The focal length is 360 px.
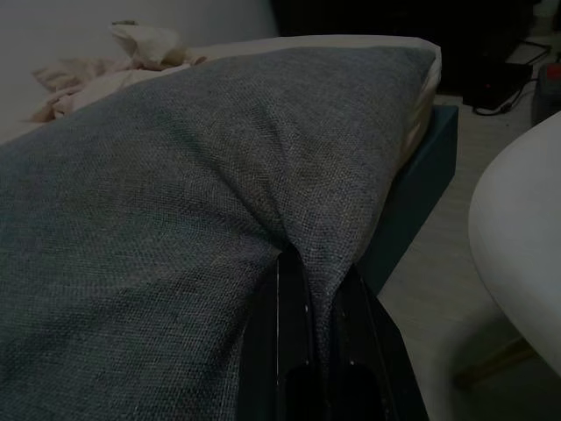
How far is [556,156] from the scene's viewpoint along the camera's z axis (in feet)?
1.014

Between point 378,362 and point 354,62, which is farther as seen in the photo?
point 354,62

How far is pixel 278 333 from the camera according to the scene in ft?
0.232

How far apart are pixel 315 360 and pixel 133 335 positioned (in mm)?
47

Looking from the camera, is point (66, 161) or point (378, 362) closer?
point (378, 362)

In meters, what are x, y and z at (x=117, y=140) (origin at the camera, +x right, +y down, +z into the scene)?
(-0.063, -0.024, 0.137)

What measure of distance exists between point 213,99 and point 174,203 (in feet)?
0.151

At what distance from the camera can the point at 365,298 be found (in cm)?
7.8

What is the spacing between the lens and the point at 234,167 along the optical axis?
0.116 metres

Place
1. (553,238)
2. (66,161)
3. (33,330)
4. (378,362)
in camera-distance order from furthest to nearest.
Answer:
1. (553,238)
2. (66,161)
3. (33,330)
4. (378,362)

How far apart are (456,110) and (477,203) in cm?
60.0

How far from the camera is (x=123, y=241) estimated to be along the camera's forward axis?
0.108 metres

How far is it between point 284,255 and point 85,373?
0.056 metres

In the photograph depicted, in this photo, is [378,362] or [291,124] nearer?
[378,362]

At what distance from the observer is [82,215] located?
0.118 meters

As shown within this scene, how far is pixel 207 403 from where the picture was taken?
0.078 meters

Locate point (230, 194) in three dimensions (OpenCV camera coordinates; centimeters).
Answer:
(-1.6, -0.3, 11.5)

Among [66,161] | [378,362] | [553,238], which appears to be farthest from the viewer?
[553,238]

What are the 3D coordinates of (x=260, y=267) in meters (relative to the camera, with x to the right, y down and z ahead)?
(-0.006, 0.018, 0.099)

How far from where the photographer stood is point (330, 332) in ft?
0.247

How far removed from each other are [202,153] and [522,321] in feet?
0.807

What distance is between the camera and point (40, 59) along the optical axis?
36.76 inches

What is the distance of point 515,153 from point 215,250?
0.335 metres
